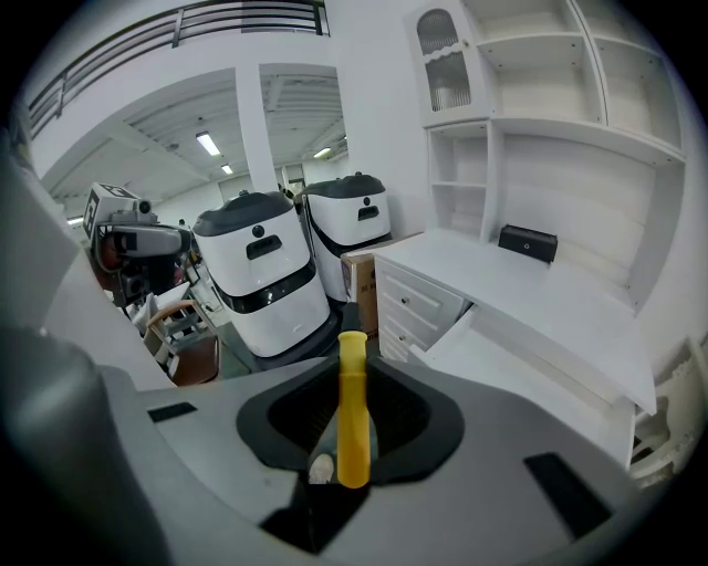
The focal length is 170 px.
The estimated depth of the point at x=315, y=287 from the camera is 99.0 centimeters.
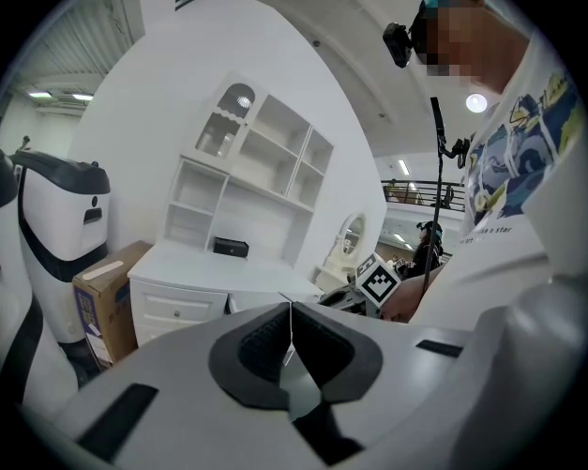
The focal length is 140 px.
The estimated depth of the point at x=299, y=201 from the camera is 126.8 centimeters.
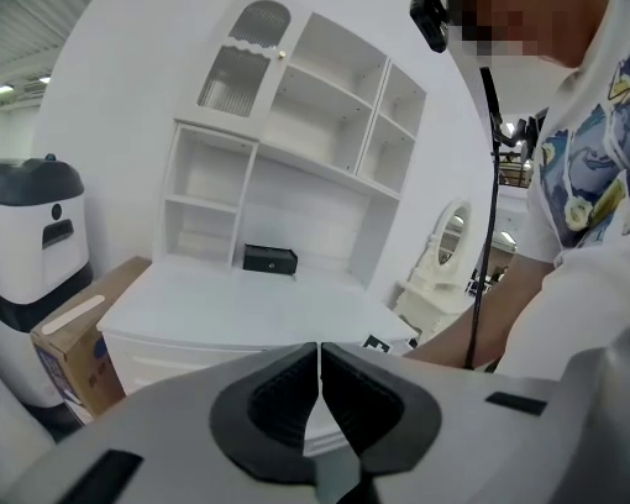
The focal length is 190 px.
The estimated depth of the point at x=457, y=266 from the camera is 157.6 centimeters.
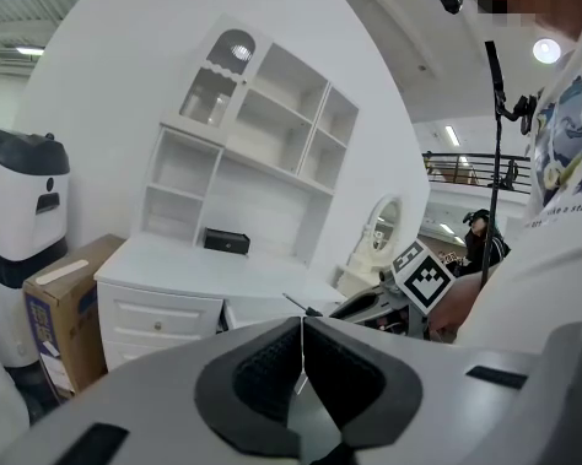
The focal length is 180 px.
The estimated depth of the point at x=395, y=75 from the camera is 340.6 centimeters.
